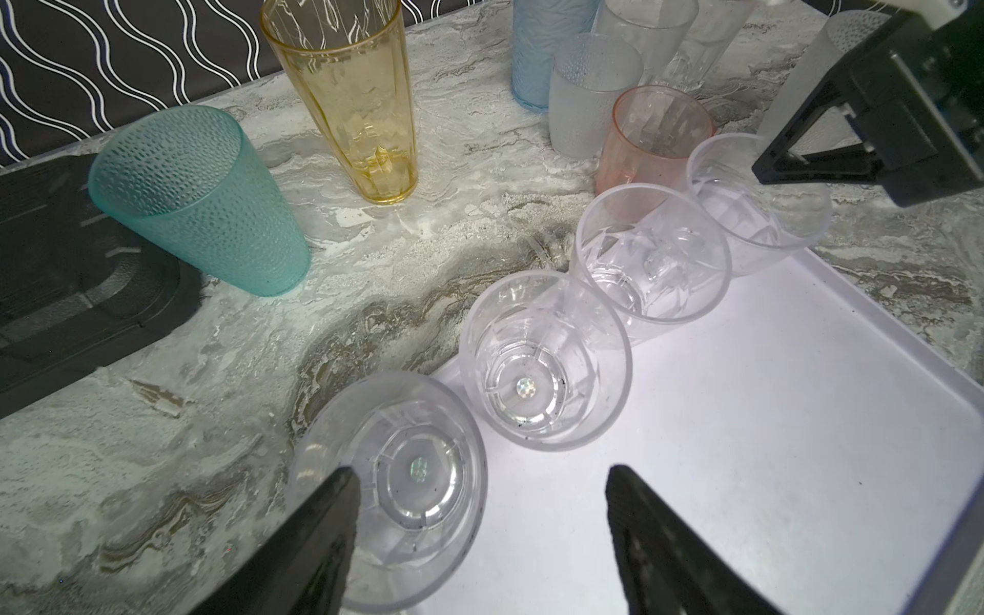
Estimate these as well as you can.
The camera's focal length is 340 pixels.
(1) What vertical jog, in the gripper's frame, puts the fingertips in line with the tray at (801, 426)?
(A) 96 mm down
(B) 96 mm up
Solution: (A) 96 mm down
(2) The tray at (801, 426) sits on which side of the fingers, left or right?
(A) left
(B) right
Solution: (B) right
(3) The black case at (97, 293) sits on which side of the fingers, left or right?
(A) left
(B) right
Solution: (A) left
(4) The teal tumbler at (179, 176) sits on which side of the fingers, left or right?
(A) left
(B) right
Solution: (A) left
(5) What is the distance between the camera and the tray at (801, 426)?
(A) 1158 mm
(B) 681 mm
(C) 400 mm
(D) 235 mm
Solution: (D) 235 mm
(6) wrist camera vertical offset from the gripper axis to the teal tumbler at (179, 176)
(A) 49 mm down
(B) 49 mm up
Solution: (B) 49 mm up
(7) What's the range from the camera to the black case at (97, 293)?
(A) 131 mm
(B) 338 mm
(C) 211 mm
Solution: (C) 211 mm
